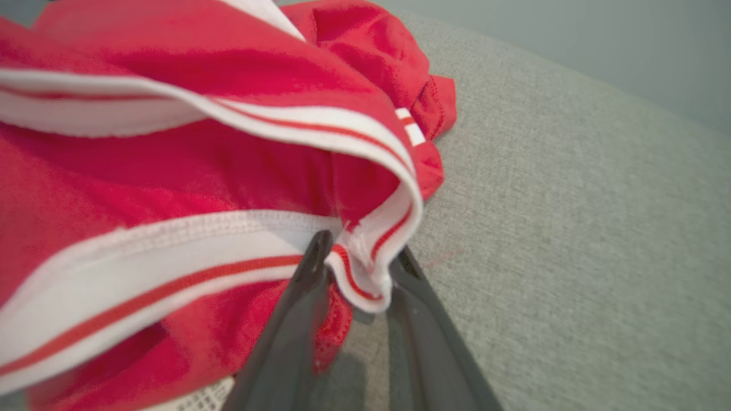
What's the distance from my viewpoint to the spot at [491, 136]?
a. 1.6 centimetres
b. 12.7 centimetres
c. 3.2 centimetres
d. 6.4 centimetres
b. 12.7 centimetres
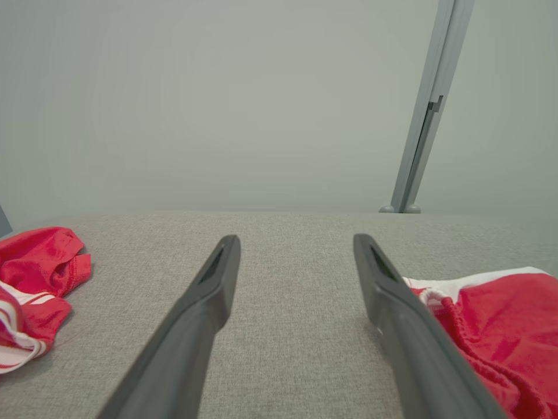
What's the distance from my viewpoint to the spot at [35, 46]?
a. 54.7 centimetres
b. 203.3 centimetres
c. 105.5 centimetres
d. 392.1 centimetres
a. 54.7 centimetres
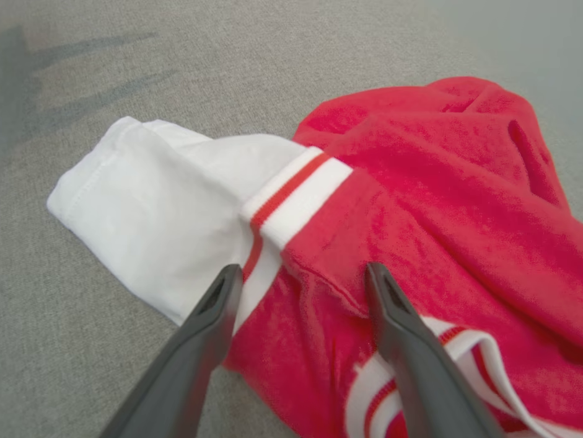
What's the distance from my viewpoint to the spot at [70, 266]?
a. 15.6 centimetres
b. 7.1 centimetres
a. 15.6 centimetres
